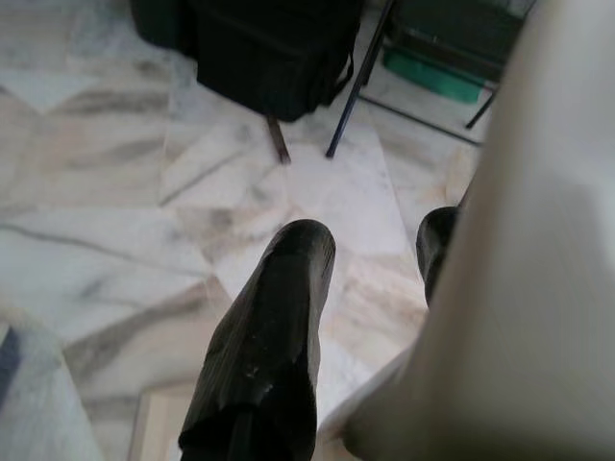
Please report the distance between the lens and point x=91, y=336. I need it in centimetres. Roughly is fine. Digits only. 71
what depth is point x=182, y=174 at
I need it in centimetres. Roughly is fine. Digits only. 96
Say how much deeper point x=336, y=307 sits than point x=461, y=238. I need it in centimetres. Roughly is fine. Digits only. 79
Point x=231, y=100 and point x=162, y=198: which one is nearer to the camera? point x=162, y=198
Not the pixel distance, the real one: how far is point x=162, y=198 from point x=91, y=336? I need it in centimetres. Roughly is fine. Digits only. 34
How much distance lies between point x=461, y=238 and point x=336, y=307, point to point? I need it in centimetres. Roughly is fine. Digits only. 81
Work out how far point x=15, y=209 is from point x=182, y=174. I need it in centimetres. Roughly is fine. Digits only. 35
